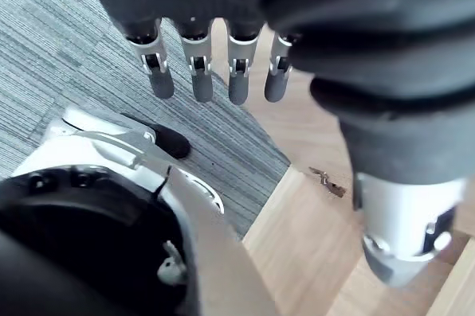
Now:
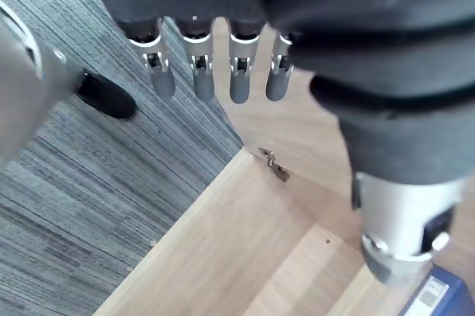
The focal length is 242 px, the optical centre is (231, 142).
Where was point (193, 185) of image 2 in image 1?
[249, 208]
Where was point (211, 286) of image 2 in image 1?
[283, 303]
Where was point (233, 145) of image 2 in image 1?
[280, 164]
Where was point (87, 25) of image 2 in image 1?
[141, 86]
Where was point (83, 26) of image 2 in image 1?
[138, 87]
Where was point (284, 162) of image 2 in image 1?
[338, 180]
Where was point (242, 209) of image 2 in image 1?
[301, 225]
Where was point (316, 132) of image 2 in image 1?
hidden
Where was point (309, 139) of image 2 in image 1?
hidden
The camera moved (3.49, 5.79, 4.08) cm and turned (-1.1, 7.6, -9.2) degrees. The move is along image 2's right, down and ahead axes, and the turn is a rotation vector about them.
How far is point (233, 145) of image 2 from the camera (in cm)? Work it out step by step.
In image 1: (280, 164)
Lens distortion: small
Corrected for the turn = (280, 164) rotated by (1.1, -7.6, 9.2) degrees = (244, 164)
Parallax in y = 164 - 145 = 19 px
Pixels from centre = 164 - 142 = 22 px
Depth = (focal length * move down - pixels from centre * move ahead) / parallax = (242 * 5.79 - 22 * 4.08) / 19 = (1401.18 - 89.76) / 19 = 1311.42 / 19 = 69.0 cm
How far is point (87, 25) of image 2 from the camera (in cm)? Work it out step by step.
In image 1: (141, 86)
Lens distortion: small
Corrected for the turn = (141, 86) rotated by (1.1, -7.6, 9.2) degrees = (113, 60)
Parallax in y = 60 - 25 = 35 px
Pixels from centre = 60 - 142 = -82 px
Depth = (focal length * move down - pixels from centre * move ahead) / parallax = (242 * 5.79 - (-82) * 4.08) / 35 = (1401.18 - (-334.56)) / 35 = 1735.74 / 35 = 49.6 cm
